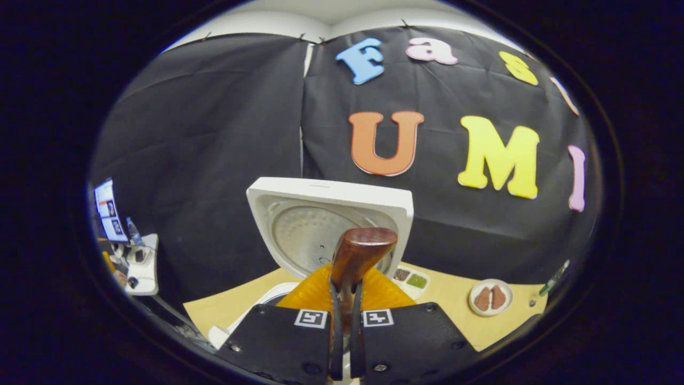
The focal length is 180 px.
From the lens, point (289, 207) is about 20.4 centimetres away.
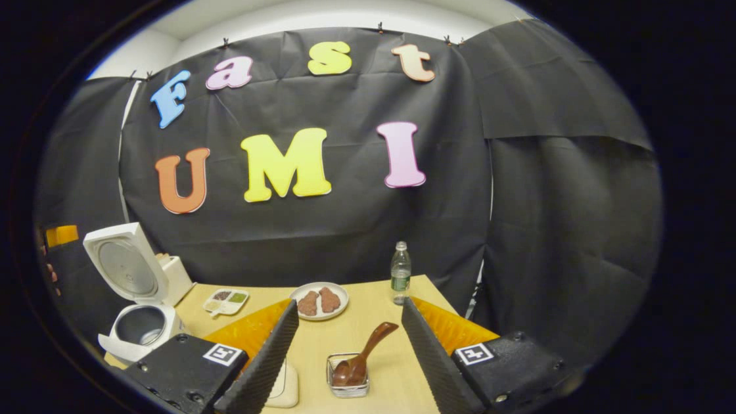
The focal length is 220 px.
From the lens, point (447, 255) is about 89.6 centimetres away.
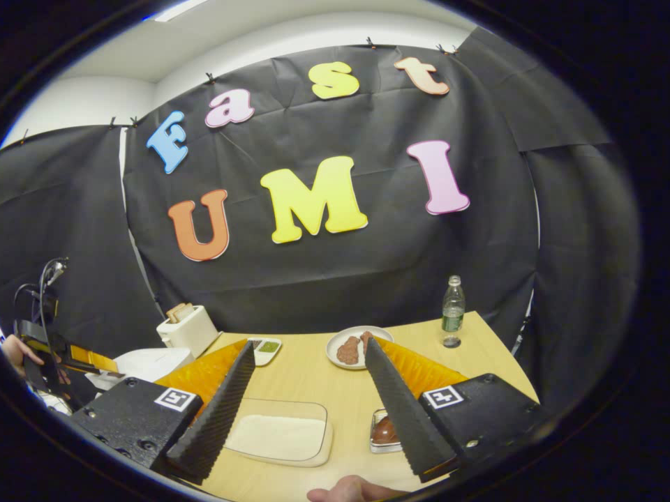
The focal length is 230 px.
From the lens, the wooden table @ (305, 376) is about 51.0 centimetres away.
